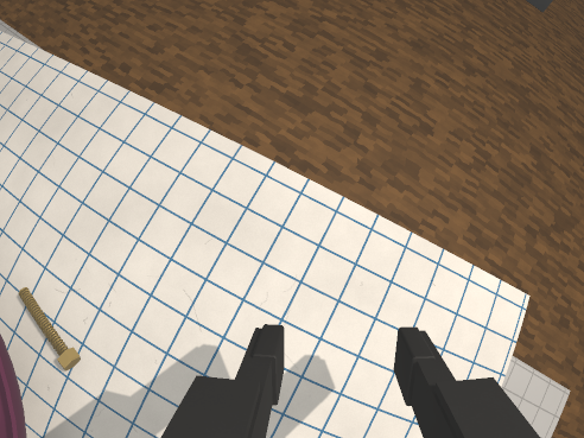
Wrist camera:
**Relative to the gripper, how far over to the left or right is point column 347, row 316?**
Right: 0.006 metres.

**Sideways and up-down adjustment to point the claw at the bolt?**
Left: 0.162 metres, then down: 0.008 metres.

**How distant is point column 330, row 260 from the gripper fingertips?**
Approx. 0.067 metres.

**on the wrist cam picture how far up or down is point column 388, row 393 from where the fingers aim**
Down: 0.048 metres.

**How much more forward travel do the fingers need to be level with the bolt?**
Approx. 0.010 metres.

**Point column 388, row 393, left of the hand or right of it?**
Right.

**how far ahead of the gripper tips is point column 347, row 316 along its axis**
Approx. 0.051 metres.

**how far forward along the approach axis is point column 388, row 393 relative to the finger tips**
Approx. 0.034 metres.

